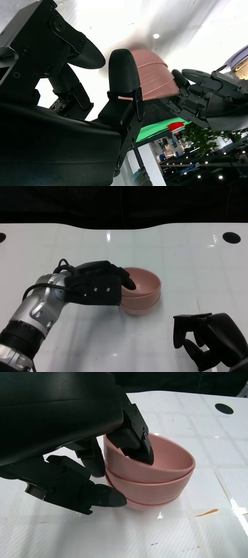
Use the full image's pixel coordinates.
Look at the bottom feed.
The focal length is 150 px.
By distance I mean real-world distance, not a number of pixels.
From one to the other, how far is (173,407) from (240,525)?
0.325 meters

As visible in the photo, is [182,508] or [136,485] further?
[182,508]

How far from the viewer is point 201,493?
27.6 cm

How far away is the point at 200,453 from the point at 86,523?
27.5cm

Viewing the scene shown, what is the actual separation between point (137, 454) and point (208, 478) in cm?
21.9

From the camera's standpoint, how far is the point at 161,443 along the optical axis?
22.0 centimetres

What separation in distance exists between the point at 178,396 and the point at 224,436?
189 millimetres

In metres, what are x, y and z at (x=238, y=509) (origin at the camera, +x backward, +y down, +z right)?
(-0.266, 0.078, 0.196)

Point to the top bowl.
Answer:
(155, 459)

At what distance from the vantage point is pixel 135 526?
0.735 feet

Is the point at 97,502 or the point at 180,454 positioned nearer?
the point at 97,502

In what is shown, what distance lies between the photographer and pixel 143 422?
0.451 feet

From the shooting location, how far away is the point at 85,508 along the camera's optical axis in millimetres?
110

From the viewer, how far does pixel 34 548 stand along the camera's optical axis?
19.1 cm

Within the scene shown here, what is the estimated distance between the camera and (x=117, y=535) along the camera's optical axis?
213 mm

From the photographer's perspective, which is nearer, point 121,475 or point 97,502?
point 97,502

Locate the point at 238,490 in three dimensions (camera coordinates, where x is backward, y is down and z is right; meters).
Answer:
(-0.291, 0.049, 0.214)

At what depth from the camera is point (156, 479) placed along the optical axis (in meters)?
0.154
